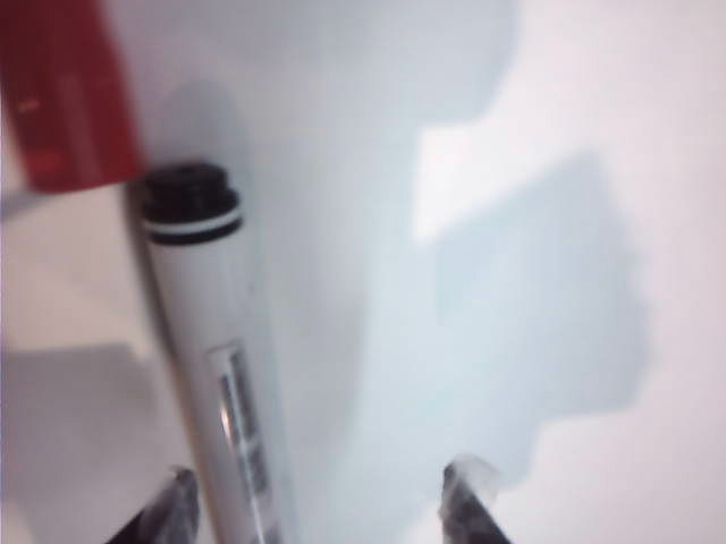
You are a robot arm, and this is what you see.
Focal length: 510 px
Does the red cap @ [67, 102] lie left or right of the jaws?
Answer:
Left, as far as I can tell.
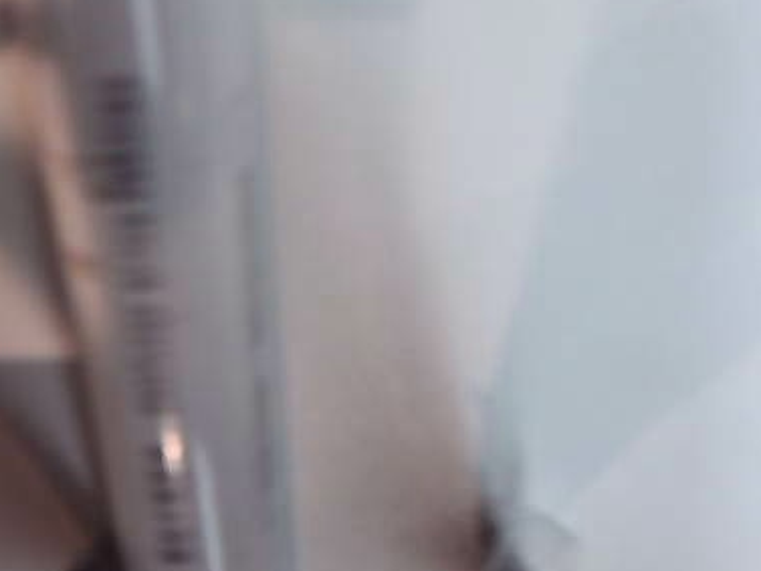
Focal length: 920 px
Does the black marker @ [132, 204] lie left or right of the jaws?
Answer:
Left, as far as I can tell.
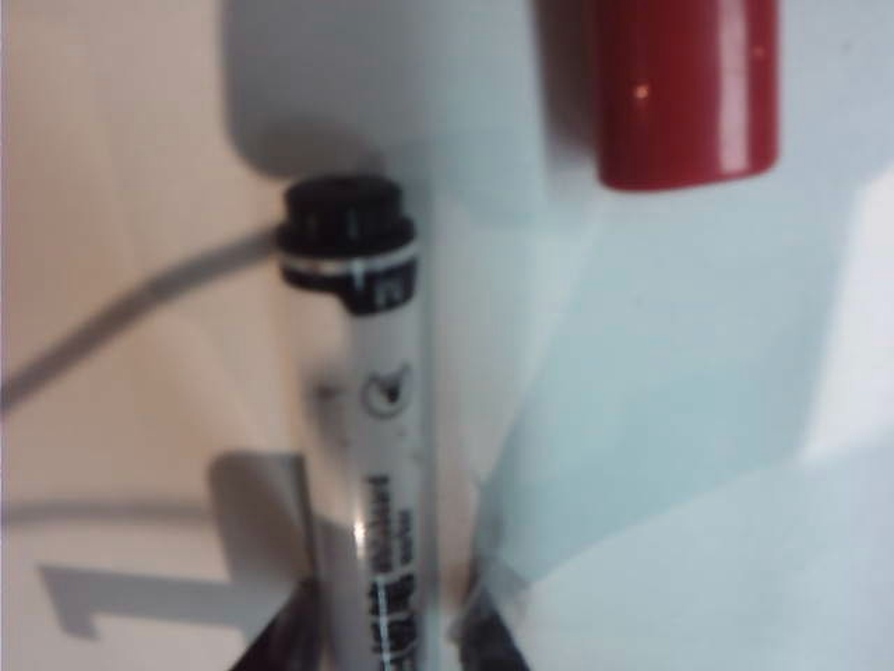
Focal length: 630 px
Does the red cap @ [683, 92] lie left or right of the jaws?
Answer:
Right, as far as I can tell.
